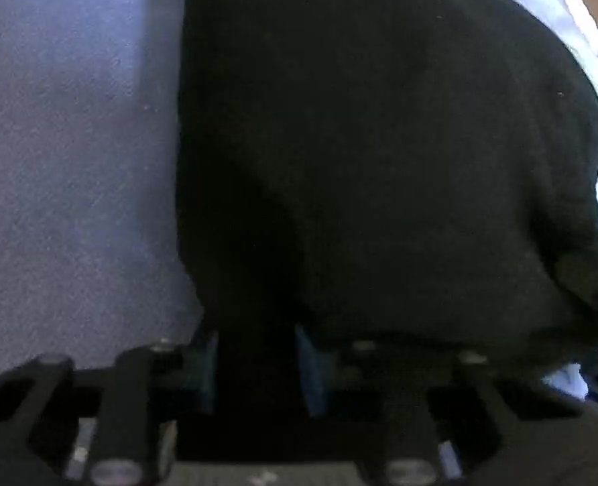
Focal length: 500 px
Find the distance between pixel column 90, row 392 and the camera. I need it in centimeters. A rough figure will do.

9

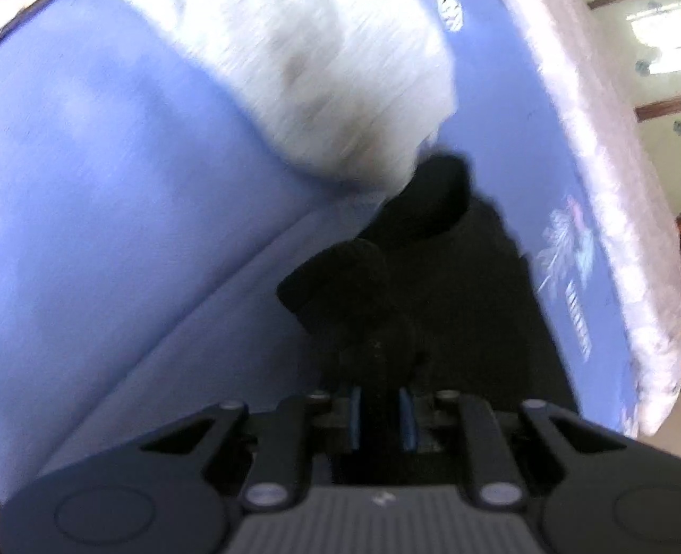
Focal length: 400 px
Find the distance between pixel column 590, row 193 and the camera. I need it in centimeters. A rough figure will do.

70

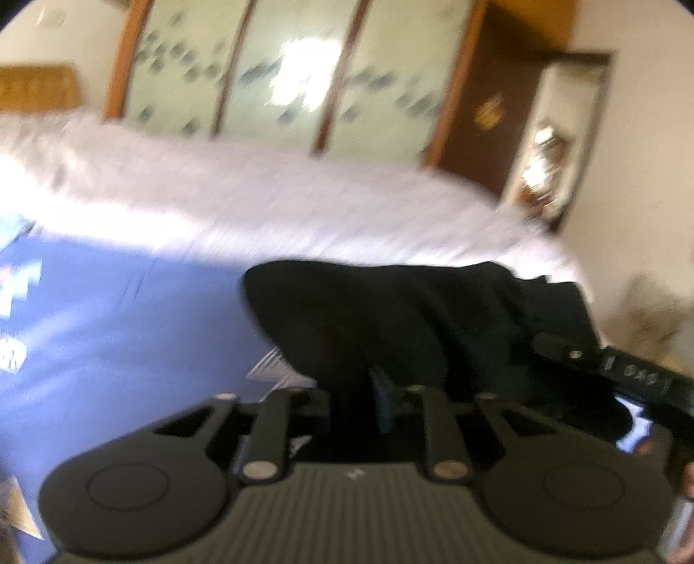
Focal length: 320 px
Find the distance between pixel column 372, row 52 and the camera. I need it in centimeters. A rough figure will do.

141

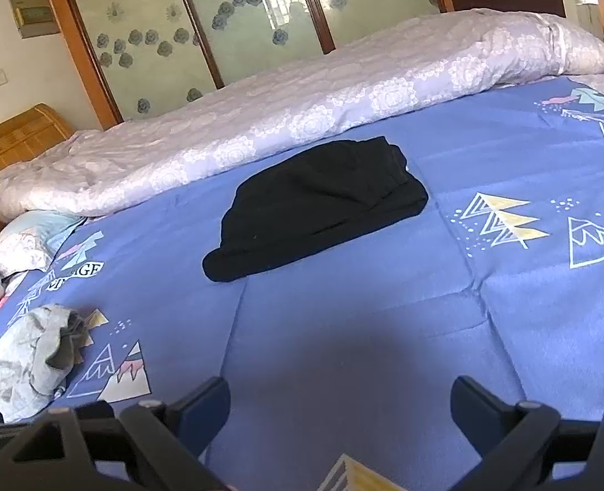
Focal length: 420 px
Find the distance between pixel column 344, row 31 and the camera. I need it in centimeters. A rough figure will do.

192

